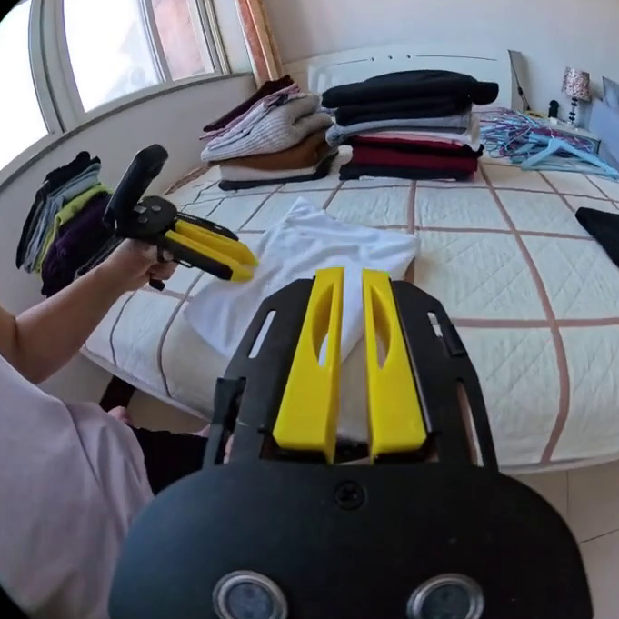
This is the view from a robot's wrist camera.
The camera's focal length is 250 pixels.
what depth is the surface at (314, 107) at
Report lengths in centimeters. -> approximately 71.7 centimeters
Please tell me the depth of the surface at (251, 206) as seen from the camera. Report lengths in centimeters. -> approximately 69.3 centimeters
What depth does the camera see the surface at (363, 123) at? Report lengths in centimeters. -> approximately 51.0 centimeters
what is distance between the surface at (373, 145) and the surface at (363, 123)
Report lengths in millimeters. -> approximately 71 millimeters
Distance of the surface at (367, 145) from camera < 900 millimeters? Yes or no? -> yes
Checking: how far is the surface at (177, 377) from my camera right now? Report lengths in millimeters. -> approximately 414 millimeters
